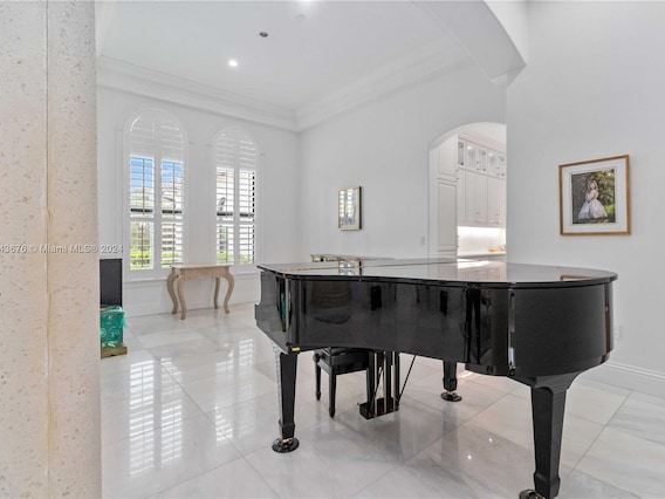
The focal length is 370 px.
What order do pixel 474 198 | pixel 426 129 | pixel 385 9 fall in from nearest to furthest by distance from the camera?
1. pixel 385 9
2. pixel 426 129
3. pixel 474 198

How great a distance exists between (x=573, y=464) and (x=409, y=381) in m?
1.28

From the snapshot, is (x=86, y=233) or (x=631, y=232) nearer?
(x=86, y=233)

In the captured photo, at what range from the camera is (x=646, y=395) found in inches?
103

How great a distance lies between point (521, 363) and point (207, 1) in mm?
4036

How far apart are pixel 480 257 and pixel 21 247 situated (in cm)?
622

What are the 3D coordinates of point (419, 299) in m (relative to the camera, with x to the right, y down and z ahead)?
(0.37, 0.21, 1.53)

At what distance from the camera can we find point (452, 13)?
9.08 feet

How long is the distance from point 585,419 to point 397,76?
4.26 metres

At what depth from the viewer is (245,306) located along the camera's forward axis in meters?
6.08

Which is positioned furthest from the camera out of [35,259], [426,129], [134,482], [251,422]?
[426,129]

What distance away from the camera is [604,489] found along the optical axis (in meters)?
1.63

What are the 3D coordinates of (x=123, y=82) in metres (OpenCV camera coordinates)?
(-2.77, -2.22, 5.02)

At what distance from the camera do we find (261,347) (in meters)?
3.90

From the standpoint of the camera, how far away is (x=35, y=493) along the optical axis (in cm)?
75

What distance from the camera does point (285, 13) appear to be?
372cm

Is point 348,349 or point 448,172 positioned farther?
point 448,172

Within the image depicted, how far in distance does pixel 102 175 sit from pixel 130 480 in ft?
14.3

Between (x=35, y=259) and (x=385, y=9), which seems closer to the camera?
(x=35, y=259)

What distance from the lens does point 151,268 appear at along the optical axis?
17.6 ft

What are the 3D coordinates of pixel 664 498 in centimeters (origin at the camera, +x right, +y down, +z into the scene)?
(146, 110, 156)

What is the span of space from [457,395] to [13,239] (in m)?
2.63

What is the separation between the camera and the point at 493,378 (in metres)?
3.00
